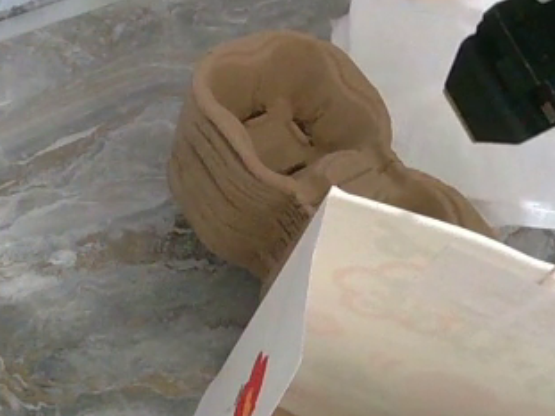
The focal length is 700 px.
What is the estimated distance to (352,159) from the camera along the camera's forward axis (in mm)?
390

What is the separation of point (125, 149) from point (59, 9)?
0.15 meters

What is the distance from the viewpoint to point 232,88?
0.42m

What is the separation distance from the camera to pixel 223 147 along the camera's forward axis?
369 mm

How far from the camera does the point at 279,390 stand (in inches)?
7.35

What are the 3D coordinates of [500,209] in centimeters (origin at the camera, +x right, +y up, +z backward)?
(15.1, 0.0, -49.6)

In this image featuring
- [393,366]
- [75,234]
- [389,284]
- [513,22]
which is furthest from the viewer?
[75,234]

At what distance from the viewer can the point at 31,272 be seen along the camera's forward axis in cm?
45.1

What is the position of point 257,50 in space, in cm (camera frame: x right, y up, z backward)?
(-1.2, 9.3, -41.2)

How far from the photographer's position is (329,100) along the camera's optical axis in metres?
0.42

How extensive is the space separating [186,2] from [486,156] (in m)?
0.28

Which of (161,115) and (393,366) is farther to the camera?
(161,115)

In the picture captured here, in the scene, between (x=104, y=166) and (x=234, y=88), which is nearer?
(x=234, y=88)

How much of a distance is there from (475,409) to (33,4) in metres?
0.47

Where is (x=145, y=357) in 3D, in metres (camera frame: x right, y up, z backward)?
(-0.084, -0.094, -0.443)

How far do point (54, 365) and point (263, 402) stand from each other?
266 millimetres

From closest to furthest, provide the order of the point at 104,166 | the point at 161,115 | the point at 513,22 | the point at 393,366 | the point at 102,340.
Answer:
the point at 393,366 → the point at 513,22 → the point at 102,340 → the point at 104,166 → the point at 161,115

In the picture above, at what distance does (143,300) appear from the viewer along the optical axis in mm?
461

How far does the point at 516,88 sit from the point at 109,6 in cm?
36.5

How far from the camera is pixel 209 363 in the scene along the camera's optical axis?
0.45 meters

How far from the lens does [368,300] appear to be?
10.44 inches

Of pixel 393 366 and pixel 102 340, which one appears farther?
pixel 102 340

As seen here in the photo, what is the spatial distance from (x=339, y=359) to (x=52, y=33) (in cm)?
37.8
